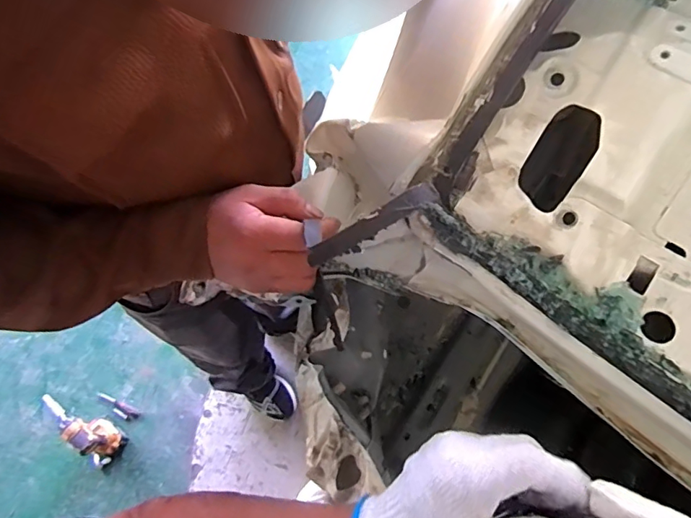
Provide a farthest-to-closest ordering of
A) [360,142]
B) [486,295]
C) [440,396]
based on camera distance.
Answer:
[440,396] → [360,142] → [486,295]

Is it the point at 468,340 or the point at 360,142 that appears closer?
the point at 360,142

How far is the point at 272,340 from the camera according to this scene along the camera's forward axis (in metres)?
1.51

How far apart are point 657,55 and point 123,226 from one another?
443 millimetres

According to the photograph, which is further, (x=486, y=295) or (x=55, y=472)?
(x=55, y=472)

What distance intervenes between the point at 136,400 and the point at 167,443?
0.17 metres

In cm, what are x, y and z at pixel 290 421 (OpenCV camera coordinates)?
(-15.1, 45.0, 140.3)

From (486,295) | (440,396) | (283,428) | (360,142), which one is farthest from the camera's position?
(283,428)

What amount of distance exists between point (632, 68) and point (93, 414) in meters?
1.67

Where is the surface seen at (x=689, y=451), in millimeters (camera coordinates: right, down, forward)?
(255, 143, 376)

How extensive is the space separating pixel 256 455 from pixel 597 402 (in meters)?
1.18

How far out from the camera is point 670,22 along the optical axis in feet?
1.32

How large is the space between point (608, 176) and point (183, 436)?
4.985 ft

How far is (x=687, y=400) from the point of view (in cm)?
34.9

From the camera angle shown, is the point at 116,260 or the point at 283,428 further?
the point at 283,428

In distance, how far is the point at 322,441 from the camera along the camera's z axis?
35.05 inches

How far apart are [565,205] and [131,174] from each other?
1.064 feet

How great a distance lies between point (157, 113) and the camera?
1.041 feet

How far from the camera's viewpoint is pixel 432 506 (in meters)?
0.31

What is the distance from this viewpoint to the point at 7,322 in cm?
39.7

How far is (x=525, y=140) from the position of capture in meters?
0.40

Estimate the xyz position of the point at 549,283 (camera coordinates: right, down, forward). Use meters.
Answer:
(0.160, 0.019, 0.398)

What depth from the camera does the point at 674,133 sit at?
1.270ft
